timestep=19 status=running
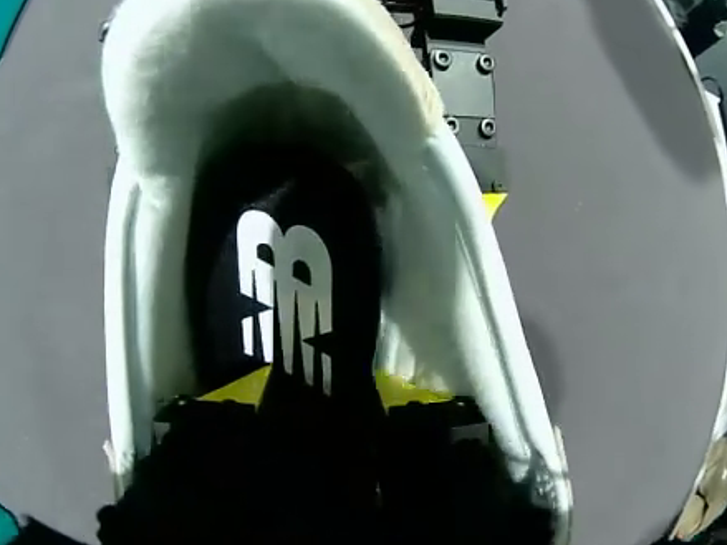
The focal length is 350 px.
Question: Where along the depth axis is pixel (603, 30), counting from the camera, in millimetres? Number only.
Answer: 159

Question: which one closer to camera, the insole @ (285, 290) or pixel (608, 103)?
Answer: insole @ (285, 290)

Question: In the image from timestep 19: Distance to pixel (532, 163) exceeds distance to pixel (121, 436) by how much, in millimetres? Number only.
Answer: 93

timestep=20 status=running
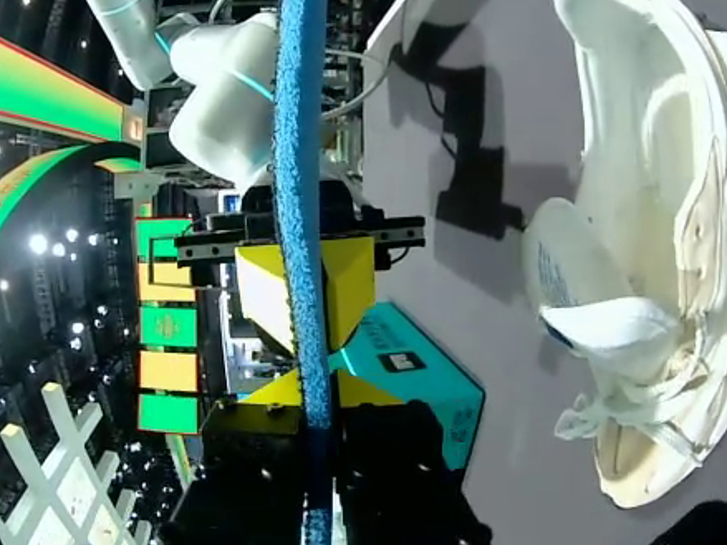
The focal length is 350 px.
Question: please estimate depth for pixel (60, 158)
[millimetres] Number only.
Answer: 3347

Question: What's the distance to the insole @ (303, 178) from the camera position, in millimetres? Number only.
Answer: 66

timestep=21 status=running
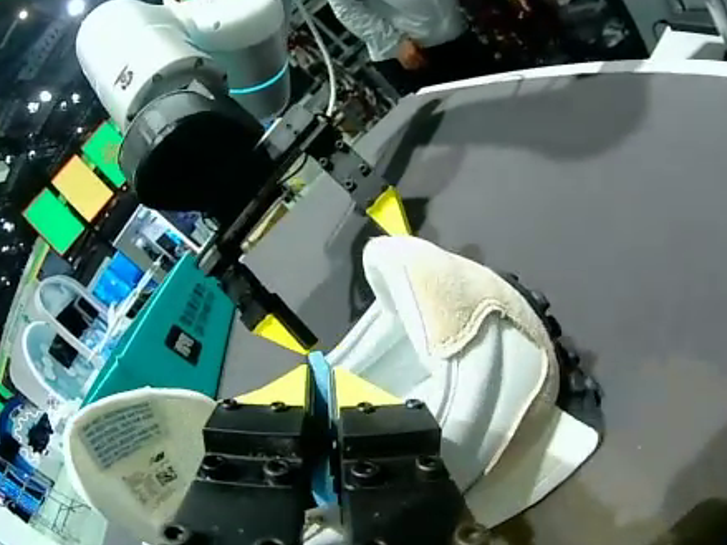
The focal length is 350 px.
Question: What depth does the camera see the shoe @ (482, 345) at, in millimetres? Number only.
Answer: 96

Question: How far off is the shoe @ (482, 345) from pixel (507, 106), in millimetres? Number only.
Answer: 398

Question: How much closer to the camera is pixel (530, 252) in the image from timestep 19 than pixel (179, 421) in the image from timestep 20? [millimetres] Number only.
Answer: 6036

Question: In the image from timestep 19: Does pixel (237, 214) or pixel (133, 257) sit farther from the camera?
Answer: pixel (237, 214)

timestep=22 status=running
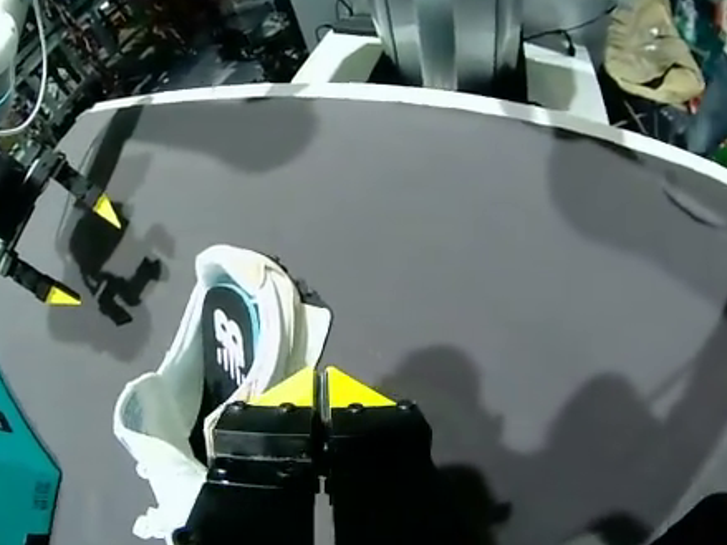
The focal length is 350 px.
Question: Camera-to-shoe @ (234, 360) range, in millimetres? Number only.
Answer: 234

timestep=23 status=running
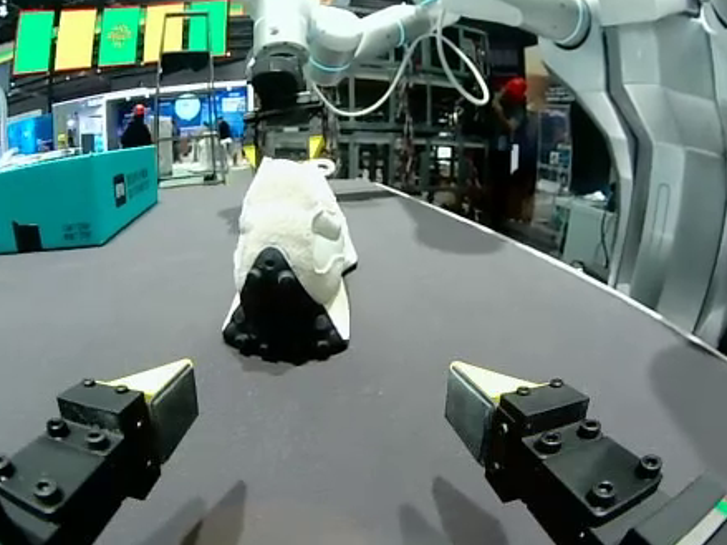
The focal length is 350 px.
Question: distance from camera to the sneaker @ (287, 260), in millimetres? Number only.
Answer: 200

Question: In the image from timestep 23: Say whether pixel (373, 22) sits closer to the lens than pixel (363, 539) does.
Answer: nope

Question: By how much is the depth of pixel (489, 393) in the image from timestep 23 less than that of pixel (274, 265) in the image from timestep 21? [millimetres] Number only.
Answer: 568

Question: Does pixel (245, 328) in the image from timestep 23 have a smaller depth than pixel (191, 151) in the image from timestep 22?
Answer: yep

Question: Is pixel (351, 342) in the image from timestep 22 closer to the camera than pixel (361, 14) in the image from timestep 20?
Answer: yep

